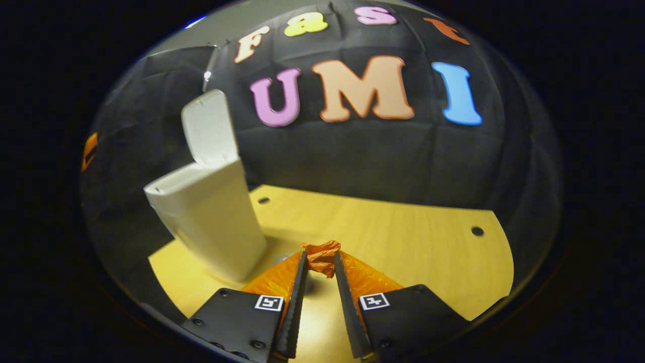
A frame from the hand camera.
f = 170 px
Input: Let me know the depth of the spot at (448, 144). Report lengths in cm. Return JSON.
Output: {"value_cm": 35.6}
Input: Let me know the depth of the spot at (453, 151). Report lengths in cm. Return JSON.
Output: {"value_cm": 35.7}
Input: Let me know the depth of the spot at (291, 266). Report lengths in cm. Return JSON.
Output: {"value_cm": 11.4}
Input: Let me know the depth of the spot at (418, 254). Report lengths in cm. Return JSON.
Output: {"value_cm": 29.6}
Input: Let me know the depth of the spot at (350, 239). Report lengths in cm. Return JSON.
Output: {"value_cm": 37.9}
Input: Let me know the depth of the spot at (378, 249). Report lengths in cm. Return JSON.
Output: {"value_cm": 33.4}
